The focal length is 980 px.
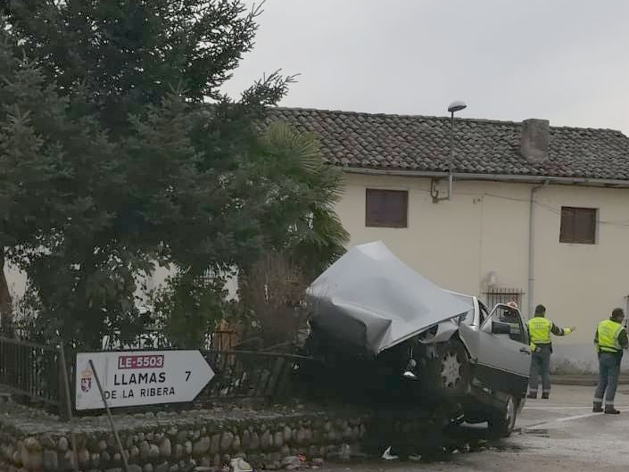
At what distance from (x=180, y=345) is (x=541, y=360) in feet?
32.9

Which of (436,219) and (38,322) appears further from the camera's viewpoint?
(436,219)

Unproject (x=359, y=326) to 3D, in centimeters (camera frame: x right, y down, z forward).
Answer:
(47, 94, 1020)

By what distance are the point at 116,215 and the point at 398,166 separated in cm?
1417

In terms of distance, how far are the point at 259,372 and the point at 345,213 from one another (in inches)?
530

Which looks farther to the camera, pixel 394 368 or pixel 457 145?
pixel 457 145

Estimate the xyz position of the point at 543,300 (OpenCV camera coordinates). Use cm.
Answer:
(597, 168, 2557)

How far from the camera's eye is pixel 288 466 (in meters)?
9.93

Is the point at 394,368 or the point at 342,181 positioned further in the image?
the point at 342,181

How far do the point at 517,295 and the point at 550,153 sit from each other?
4.38 m

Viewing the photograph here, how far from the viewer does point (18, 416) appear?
9495mm

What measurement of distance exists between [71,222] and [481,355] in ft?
15.8

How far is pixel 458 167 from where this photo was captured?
2447 centimetres

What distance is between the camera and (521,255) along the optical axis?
25336mm

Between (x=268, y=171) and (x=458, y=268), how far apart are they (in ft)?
43.7

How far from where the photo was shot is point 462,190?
81.5 feet

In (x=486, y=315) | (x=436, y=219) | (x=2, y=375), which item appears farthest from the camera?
(x=436, y=219)

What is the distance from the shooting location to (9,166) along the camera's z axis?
9224 millimetres

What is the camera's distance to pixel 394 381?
1084cm

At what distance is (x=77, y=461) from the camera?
28.2 feet

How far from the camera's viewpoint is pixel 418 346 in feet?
34.4

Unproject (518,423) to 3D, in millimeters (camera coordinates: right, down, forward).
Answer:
(2938, 2693, 14051)

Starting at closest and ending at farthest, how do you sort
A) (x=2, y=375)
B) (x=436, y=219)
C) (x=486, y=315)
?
(x=2, y=375)
(x=486, y=315)
(x=436, y=219)
